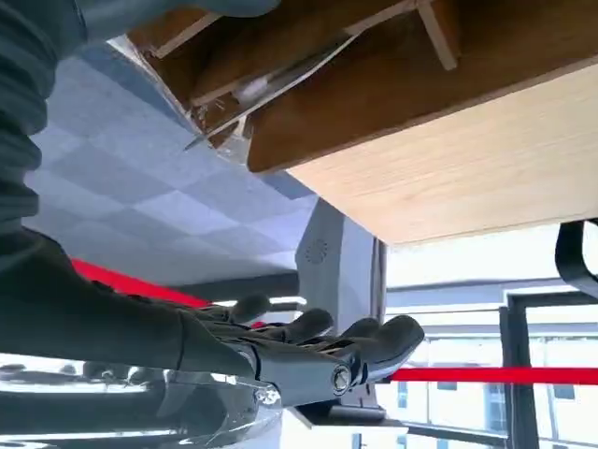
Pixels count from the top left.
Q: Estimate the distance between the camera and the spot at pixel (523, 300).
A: 3.20 m
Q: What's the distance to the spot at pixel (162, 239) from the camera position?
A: 3.17 m
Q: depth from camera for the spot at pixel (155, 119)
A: 1.71 m
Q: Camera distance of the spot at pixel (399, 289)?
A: 3.66 m
